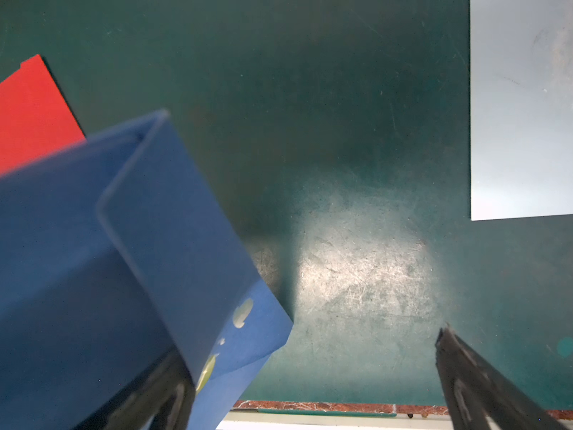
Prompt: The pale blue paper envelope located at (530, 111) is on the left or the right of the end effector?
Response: right

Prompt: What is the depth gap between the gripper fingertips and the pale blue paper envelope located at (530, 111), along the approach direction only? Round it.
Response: roughly 0.12 metres

